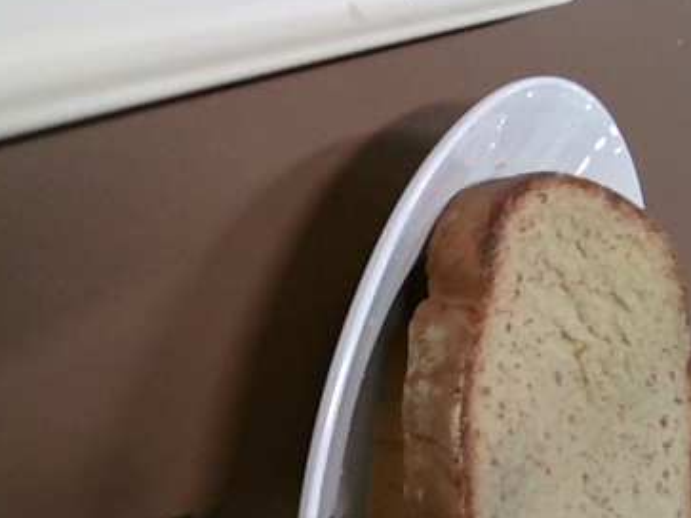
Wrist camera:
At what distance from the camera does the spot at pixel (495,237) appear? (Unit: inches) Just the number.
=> 6.7
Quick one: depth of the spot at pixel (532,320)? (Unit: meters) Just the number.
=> 0.176
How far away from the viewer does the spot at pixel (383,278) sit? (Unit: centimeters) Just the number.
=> 14.7
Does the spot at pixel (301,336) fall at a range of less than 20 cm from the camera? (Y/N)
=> Y
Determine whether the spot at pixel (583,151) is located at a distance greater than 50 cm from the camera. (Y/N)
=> N
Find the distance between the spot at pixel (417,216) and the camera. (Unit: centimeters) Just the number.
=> 16.2
